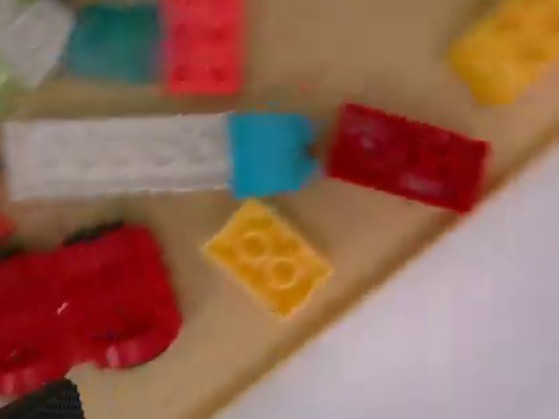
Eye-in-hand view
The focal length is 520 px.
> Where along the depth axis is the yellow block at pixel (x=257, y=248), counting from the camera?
about 228 mm
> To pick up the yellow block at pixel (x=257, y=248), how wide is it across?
about 33 mm
